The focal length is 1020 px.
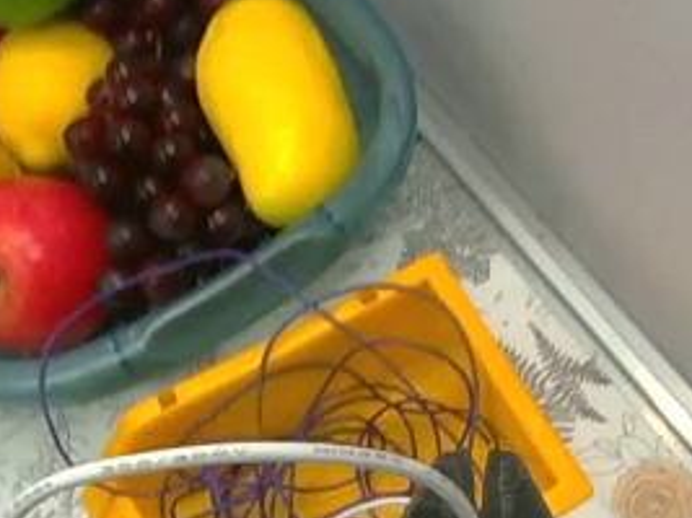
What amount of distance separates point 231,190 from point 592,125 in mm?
160

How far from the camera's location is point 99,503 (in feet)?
1.421

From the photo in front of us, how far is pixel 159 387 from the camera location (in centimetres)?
47.5

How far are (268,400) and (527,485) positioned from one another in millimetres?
311

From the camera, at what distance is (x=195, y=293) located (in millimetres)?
423

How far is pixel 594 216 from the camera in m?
0.491

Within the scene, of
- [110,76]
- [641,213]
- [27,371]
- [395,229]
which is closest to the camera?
[27,371]

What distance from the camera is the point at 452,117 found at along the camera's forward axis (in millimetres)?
582

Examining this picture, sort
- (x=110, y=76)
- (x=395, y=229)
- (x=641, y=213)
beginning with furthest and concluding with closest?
(x=395, y=229) → (x=110, y=76) → (x=641, y=213)

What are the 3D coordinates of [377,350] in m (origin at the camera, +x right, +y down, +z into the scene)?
(0.014, 0.038, 0.424)

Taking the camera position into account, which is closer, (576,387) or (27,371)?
(27,371)

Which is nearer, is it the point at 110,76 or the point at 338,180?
the point at 338,180

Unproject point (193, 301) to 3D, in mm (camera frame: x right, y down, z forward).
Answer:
(-60, 18, 421)

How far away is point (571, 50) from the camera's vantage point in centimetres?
42.0

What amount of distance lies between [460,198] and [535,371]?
0.383 ft

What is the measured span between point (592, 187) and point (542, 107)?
44 millimetres

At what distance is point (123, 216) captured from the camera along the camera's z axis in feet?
1.517

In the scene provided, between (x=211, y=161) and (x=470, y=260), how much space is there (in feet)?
0.453

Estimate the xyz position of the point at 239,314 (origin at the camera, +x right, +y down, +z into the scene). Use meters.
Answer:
(-0.043, 0.024, 0.430)

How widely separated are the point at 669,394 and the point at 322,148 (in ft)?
0.678

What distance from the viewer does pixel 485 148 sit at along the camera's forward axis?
0.566 m

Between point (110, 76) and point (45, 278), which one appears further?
point (110, 76)

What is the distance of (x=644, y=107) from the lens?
39.0cm
